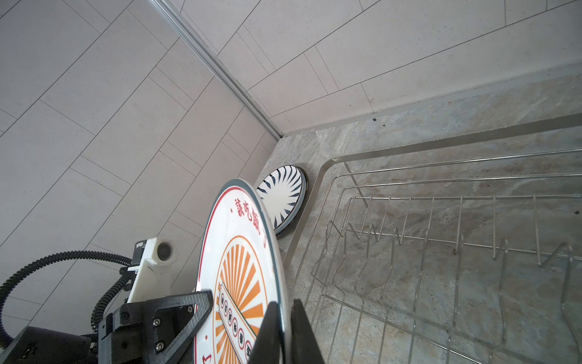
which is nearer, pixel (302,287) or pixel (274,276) pixel (274,276)
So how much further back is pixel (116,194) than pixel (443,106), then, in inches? 7.2
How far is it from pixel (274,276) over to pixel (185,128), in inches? 26.6
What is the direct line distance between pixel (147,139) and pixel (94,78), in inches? 6.7
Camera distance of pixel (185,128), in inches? 25.7
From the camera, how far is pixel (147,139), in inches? 23.4
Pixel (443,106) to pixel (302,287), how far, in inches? 16.4
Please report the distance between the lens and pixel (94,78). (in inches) 20.5
